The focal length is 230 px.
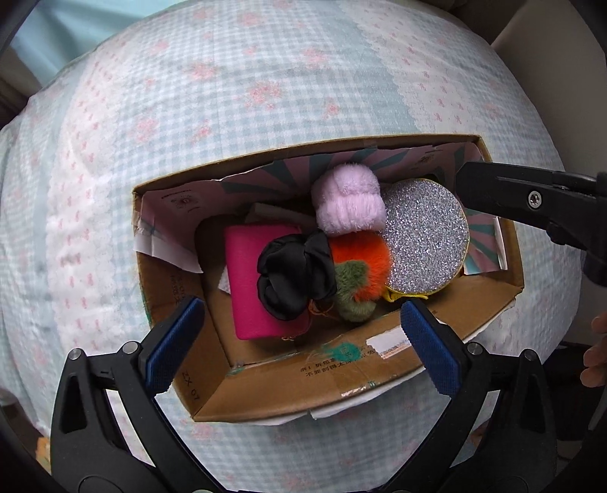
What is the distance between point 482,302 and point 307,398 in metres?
0.176

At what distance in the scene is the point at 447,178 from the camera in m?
0.237

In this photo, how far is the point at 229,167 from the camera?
146mm

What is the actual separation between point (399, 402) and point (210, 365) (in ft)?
0.739

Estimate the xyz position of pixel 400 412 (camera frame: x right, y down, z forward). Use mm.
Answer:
(121, 226, 211)

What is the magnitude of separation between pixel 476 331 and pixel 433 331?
0.113m

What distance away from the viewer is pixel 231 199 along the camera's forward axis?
189 millimetres

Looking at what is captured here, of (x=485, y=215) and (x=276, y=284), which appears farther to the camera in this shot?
(x=485, y=215)

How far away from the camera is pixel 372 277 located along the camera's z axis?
178mm

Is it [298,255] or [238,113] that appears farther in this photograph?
[238,113]

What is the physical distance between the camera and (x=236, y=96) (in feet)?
0.833

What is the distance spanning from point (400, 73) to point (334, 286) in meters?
0.344

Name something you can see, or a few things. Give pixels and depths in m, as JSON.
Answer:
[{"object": "glittery silver disc", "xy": [422, 237], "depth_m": 0.182}, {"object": "cardboard box", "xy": [272, 383], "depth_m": 0.153}]

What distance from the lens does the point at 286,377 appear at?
0.159 m

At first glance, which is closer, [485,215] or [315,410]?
[315,410]

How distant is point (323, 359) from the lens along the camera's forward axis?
173 millimetres

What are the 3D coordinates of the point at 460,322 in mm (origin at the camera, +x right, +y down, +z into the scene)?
(132, 75, 154)

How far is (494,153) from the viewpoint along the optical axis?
0.940ft
